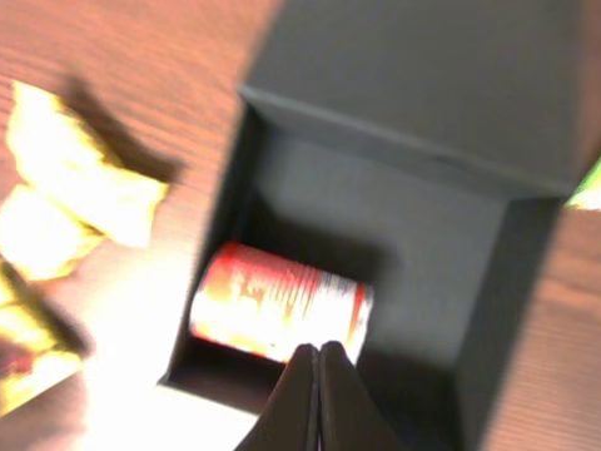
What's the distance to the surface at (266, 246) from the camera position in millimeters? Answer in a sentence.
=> The surface at (266, 246) appears at a camera distance of 315mm.
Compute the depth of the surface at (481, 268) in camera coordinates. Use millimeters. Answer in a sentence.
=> The camera is separated from the surface at (481, 268) by 306mm.
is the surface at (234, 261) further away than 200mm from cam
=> yep
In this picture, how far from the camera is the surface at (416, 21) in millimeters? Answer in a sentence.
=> Looking through the camera, the surface at (416, 21) is about 262mm away.
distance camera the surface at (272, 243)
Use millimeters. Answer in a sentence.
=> The camera sees the surface at (272, 243) at a depth of 315mm.
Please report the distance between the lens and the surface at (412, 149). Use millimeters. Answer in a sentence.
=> The picture puts the surface at (412, 149) at a depth of 235mm.
